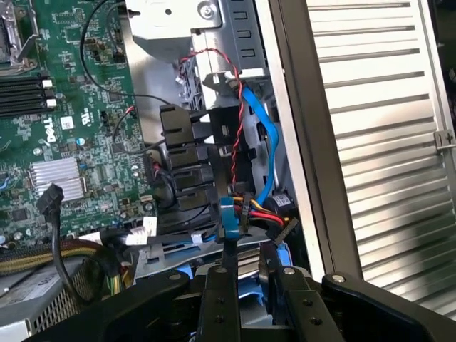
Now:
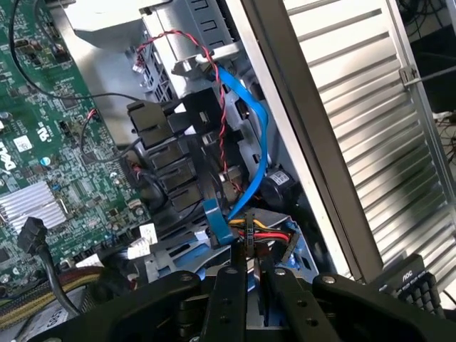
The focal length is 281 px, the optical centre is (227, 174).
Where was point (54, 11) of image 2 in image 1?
[123, 21]
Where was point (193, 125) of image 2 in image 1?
[213, 135]
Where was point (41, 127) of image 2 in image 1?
[86, 112]
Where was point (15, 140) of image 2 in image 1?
[61, 119]
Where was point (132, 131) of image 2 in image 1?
[161, 133]
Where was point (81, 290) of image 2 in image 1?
[77, 264]
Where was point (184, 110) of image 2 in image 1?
[208, 120]
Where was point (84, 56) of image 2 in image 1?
[137, 61]
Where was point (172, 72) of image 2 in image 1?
[204, 83]
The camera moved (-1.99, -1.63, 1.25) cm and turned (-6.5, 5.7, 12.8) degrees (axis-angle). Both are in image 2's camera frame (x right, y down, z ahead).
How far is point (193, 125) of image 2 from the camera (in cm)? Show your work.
In image 1: (213, 135)
Lens distortion: small
Corrected for the turn = (213, 135) rotated by (6.5, -5.7, -12.8) degrees = (172, 109)
Disparity in x = 172 - 193 = -21 px
Pixels from centre = 172 - 227 = -55 px
Depth = (focal length * move right - pixels from centre * move ahead) / disparity = (281 * (-1.99) - (-55) * 1.25) / (-21) = (-559.19 - (-68.75)) / (-21) = -490.44 / (-21) = 23.4 cm
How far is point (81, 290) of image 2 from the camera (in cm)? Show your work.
In image 1: (77, 264)
Lens distortion: small
Corrected for the turn = (77, 264) rotated by (6.5, -5.7, -12.8) degrees = (67, 268)
Disparity in y = 268 - 290 = -22 px
Pixels from centre = 268 - 174 = 94 px
Depth = (focal length * move down - pixels from centre * move ahead) / disparity = (281 * (-1.63) - 94 * 1.25) / (-22) = (-458.03 - 117.5) / (-22) = -575.53 / (-22) = 26.2 cm
